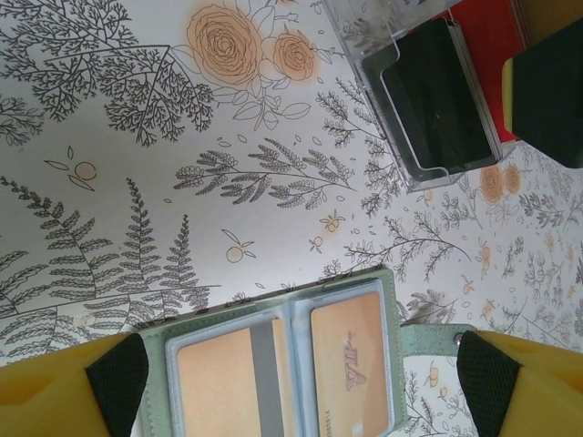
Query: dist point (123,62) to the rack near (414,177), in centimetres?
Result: 18.7 cm.
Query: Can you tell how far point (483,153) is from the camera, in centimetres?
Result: 21.3 cm.
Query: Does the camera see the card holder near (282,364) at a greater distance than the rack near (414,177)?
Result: No.
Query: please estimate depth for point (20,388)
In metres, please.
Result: 0.070 m.
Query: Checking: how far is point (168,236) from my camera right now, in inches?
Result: 6.2 in.
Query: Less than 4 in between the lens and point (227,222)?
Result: No.
